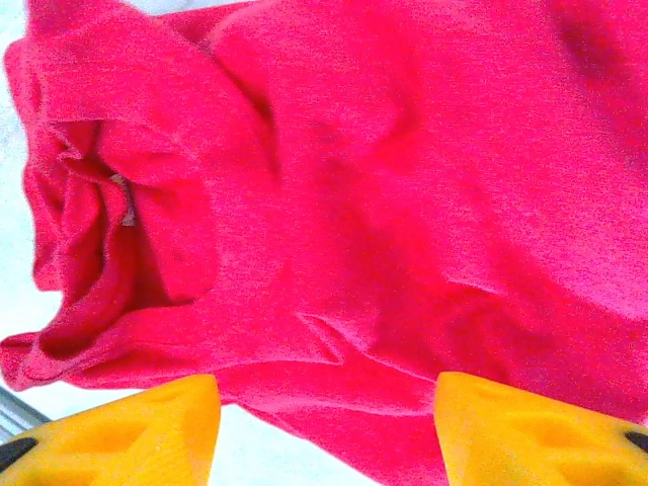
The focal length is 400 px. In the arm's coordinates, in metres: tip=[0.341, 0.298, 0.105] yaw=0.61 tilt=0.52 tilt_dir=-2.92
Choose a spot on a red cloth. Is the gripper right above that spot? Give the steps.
Red cloth: at (349, 242)
Where the gripper would land: (398, 307)
Error right in the image ≈ -0.018 m
Error up in the image ≈ 0.021 m
Image right, in the arm's axes = (cos(yaw), sin(yaw)) = (cos(0.61), sin(0.61)) = (0.820, 0.573)
Image up, in the arm's axes = (-sin(yaw), cos(yaw)) = (-0.573, 0.820)
Move = error right * image right + error up * image up = -0.018 * (0.820, 0.573) + 0.021 * (-0.573, 0.820) = (-0.027, 0.007) m
Goal = tip + move = (0.341, 0.298) + (-0.027, 0.007) = (0.314, 0.305) m
Distance to move = sqrt((-0.027)^2 + 0.007^2) = 0.028 m
Lined up (within 0.02 m)? 0.028 >= 0.02, so no
